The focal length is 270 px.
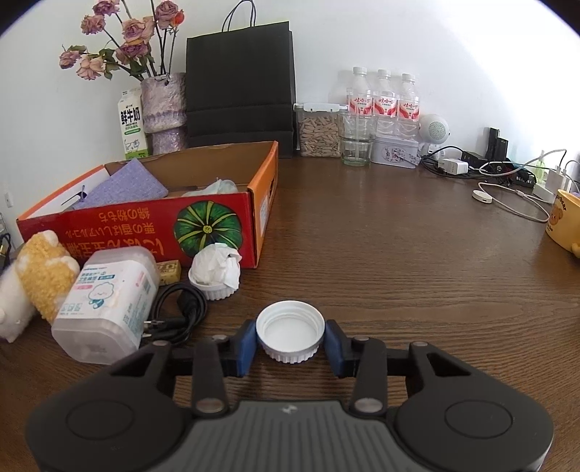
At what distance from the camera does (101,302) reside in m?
0.140

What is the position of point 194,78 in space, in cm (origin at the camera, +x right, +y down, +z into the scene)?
(-22.7, -43.2, 49.8)

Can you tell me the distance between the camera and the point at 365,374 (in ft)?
0.231

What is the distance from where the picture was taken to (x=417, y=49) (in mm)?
474

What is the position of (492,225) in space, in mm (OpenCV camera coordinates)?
(297, -54, 313)

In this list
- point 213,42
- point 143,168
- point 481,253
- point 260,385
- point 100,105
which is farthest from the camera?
point 100,105

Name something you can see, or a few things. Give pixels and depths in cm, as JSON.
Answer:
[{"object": "red cardboard box", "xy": [145, 225], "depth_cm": 20.9}, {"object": "white cap", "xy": [290, 331], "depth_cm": 14.8}]

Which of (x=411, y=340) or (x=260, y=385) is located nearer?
(x=260, y=385)

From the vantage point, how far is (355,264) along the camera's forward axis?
0.787 feet

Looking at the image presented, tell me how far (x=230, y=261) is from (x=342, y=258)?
0.106 meters

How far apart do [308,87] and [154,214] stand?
0.580 metres

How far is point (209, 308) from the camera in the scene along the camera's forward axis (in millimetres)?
197

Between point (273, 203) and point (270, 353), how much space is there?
0.248 m

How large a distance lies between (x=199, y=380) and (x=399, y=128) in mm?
684

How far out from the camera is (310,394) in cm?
13.9

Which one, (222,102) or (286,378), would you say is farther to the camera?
(222,102)

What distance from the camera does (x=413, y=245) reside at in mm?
266

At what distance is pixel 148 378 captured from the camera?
0.063 metres
